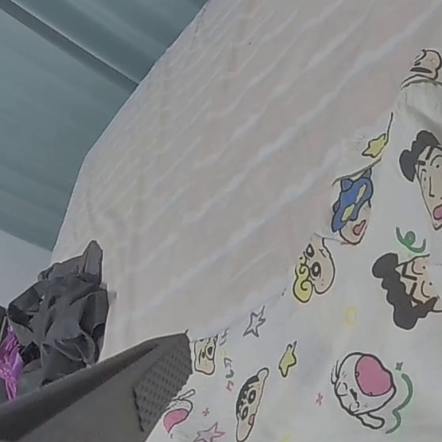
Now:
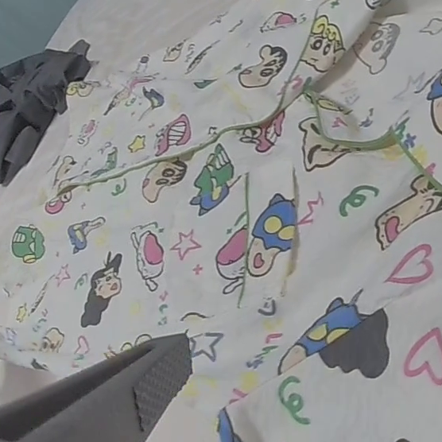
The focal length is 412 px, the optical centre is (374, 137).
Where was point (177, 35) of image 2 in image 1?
[200, 307]
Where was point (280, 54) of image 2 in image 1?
out of view
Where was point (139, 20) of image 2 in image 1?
[147, 239]
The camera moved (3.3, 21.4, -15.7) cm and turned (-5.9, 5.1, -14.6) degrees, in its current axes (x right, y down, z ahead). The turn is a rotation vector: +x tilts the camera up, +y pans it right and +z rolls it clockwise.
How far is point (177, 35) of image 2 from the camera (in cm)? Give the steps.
Same point in image 1: (200, 307)
Lens distortion: too large to triangulate
Estimated depth ≈ 51.6 cm
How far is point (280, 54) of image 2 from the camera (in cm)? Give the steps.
Same point in image 1: out of view, so can't triangulate
Estimated depth ≈ 33.2 cm
